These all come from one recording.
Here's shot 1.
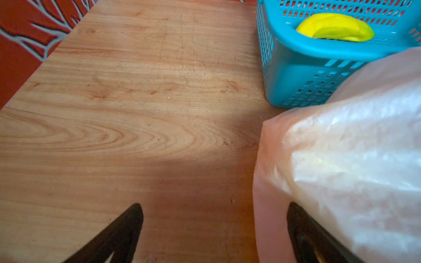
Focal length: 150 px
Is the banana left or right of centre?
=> right
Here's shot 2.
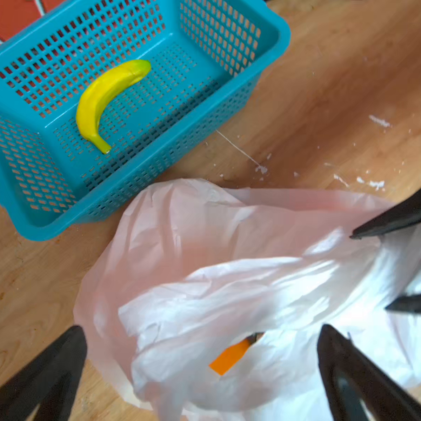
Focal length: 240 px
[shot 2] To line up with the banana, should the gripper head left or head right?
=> left
